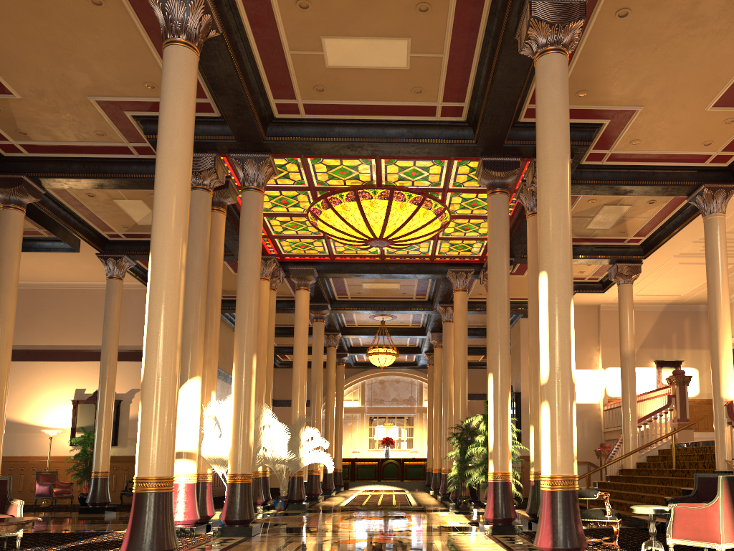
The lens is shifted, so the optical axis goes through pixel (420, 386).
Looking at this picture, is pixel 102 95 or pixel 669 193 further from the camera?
pixel 669 193

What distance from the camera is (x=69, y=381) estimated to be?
17.7m

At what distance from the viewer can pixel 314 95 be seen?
28.8ft

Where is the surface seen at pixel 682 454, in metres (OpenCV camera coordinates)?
(5.82, 1.48, 13.59)

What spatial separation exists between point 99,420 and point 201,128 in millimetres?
7575

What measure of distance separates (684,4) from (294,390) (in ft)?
35.7

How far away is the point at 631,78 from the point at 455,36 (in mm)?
2570

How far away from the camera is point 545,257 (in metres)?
6.34

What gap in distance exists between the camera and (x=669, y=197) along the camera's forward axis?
12181mm

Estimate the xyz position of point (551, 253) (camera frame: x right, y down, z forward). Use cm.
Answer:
(135, -135, 631)

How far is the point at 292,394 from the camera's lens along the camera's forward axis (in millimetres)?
15112

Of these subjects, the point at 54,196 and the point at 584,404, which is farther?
the point at 584,404

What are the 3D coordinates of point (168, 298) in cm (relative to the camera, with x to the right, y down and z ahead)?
(-244, -87, 611)

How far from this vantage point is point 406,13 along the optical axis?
23.6 ft

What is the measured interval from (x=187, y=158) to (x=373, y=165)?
492 cm

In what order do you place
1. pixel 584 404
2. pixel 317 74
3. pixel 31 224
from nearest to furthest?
pixel 317 74
pixel 31 224
pixel 584 404

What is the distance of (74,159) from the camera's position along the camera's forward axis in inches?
414

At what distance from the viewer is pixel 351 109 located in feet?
30.0

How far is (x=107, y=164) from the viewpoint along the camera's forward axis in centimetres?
1060

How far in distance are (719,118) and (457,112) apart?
3.96m

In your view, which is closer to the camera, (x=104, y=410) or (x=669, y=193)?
(x=669, y=193)

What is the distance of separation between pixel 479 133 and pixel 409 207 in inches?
112

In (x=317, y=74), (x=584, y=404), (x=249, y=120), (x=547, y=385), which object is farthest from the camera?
(x=584, y=404)
